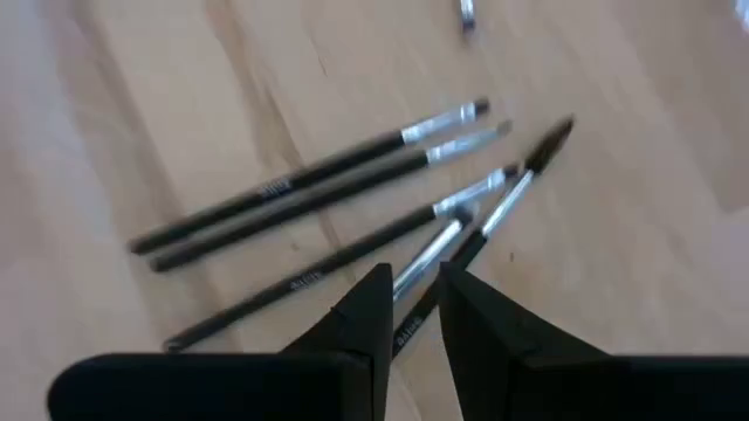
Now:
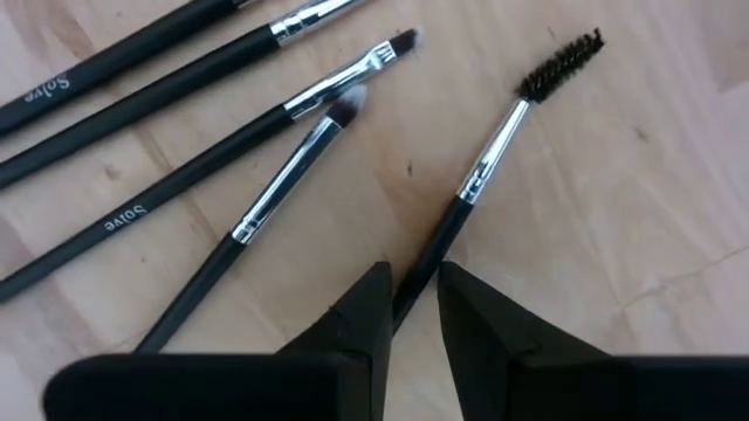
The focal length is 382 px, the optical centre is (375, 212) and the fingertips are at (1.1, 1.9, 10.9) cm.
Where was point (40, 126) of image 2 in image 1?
[254, 210]
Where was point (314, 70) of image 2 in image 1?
[451, 184]
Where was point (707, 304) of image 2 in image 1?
out of view
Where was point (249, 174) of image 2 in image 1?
[397, 255]
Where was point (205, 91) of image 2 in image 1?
[370, 191]
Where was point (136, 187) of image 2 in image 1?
[311, 258]
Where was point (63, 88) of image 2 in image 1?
[285, 186]
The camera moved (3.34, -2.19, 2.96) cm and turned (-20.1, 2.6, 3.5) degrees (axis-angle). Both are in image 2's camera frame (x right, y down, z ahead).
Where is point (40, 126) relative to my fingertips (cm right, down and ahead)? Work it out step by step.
Same point in image 1: (254, 210)
Lens distortion: small
With the camera's turn undone = (254, 210) rotated by (20.1, -2.6, -3.5) degrees = (222, 78)
Disparity in x = 222 - 40 = 182 px
Pixels from centre = 222 - 375 = -153 px
Depth = (focal length * move right - pixels from centre * move ahead) / disparity = (382 * 3.34 - (-153) * 2.96) / 182 = (1275.88 - (-452.88)) / 182 = 1728.76 / 182 = 9.5 cm
Right of the camera ≈ -8.5 cm
Down from the camera ≈ -2.2 cm
From the fingertips = (right, down, depth) - fingertips = (-8.5, -2.2, 9.5) - (1.1, 1.9, 10.9) = (-9.6, -4.1, -1.4) cm
Would closing now pinch that exact spot? no
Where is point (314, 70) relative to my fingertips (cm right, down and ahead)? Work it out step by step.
Same point in image 1: (451, 184)
Lens distortion: small
With the camera's turn undone = (451, 184) rotated by (20.1, -2.6, -3.5) degrees = (433, 36)
Disparity in x = 433 - 314 = 119 px
Pixels from centre = 433 - 375 = 58 px
Depth = (focal length * move right - pixels from centre * move ahead) / disparity = (382 * 3.34 - 58 * 2.96) / 119 = (1275.88 - 171.68) / 119 = 1104.2 / 119 = 9.3 cm
Right of the camera = (x - centre x) * depth / focal length = (314 - 375) * 9.3 / 382 = -1.5 cm
Down from the camera = (y - centre y) * depth / focal length = (70 - 212) * 9.3 / 382 = -3.5 cm
From the fingertips = (right, down, depth) - fingertips = (-1.5, -3.5, 9.3) - (1.1, 1.9, 10.9) = (-2.6, -5.4, -1.6) cm
Would closing now pinch that exact spot? no
